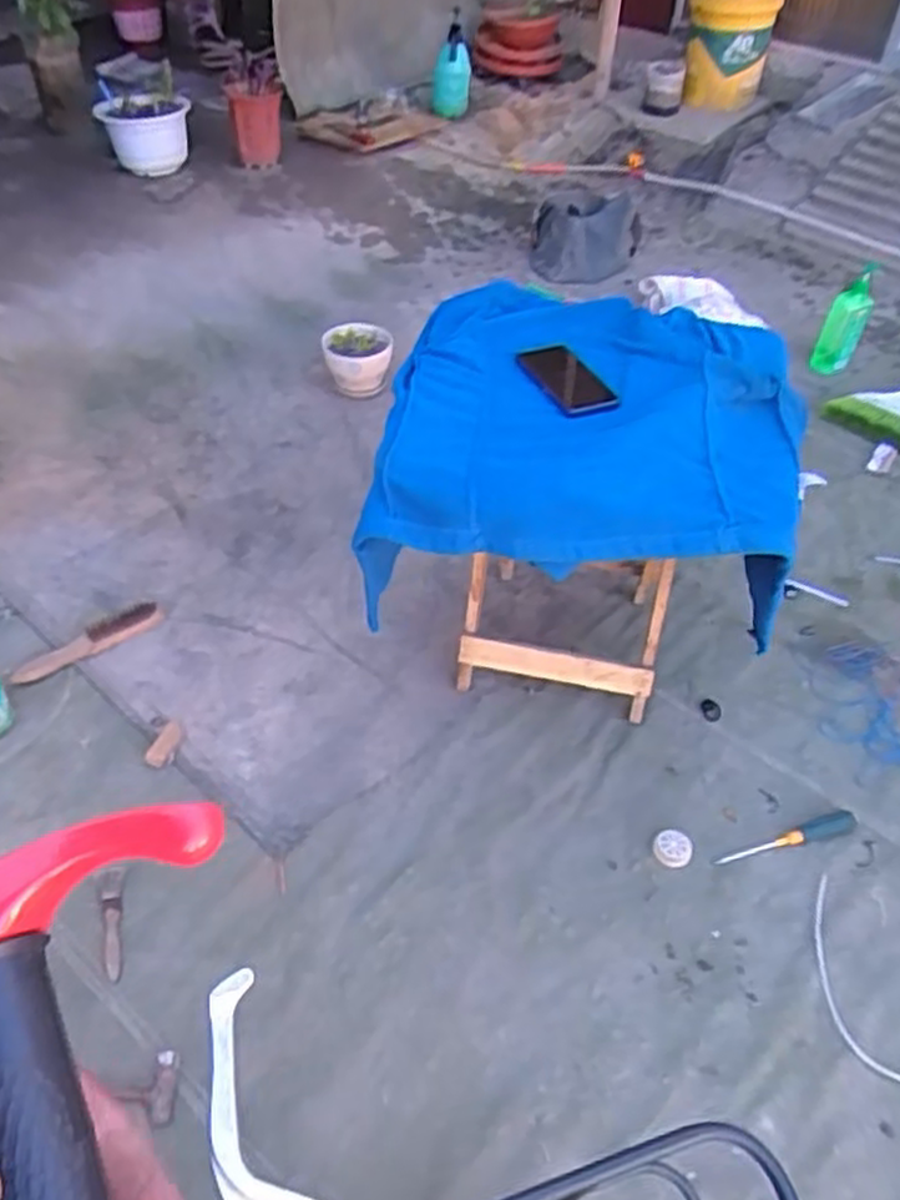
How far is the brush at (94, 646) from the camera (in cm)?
148.3
